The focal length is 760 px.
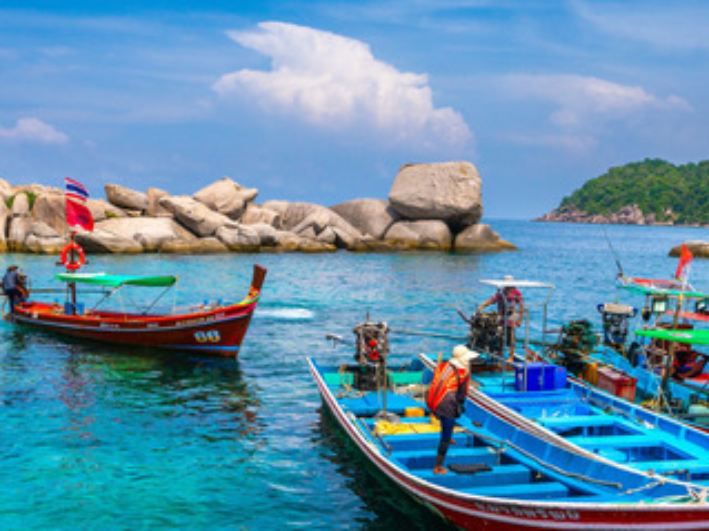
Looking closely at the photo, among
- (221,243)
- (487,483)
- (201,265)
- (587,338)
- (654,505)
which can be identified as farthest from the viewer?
(221,243)

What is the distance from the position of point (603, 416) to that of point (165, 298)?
109 feet

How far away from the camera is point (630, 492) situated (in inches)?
403

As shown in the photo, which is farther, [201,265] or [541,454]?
[201,265]

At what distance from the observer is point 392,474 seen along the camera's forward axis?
12.9 m

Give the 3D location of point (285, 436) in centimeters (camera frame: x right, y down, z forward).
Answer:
(-167, 417, 1869)

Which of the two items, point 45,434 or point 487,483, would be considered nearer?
point 487,483

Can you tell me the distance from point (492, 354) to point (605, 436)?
21.6ft

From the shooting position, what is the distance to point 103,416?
20166 millimetres

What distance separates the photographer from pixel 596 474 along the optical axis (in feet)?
38.4

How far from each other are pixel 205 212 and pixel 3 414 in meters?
60.8

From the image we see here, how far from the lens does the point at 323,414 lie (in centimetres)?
2059

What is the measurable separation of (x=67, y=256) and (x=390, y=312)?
55.0 ft

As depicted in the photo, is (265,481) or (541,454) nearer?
(541,454)

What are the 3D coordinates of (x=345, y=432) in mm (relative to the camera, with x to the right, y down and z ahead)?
(-181, 3618, 16624)

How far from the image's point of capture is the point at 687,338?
15737 mm

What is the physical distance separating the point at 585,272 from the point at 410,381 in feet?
193

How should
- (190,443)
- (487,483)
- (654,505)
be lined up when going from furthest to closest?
(190,443)
(487,483)
(654,505)

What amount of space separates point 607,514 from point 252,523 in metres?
6.47

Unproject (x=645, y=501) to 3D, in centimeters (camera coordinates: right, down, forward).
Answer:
(356, 287, 933)

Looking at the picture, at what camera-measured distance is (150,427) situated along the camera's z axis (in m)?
19.2

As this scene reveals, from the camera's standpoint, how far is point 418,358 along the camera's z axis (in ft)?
71.1

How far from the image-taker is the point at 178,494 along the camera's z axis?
1452 cm
